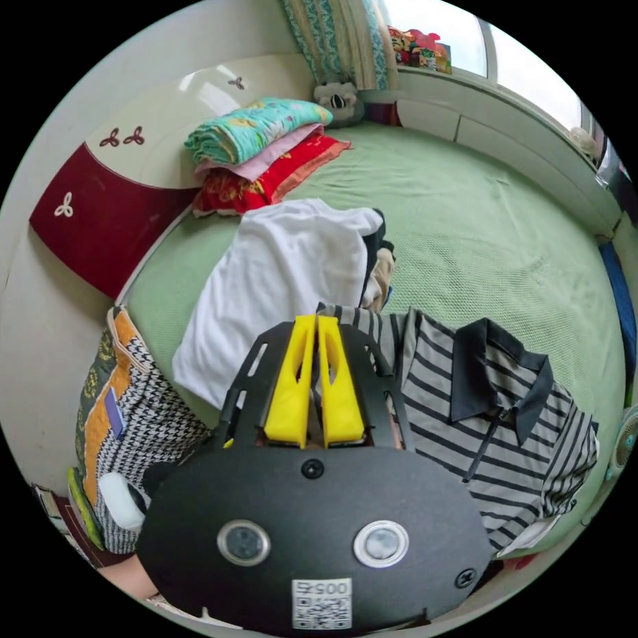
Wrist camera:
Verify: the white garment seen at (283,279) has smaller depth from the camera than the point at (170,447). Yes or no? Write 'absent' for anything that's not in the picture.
Yes.
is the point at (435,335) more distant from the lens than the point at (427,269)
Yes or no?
No.
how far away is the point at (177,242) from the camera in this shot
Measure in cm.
57.0
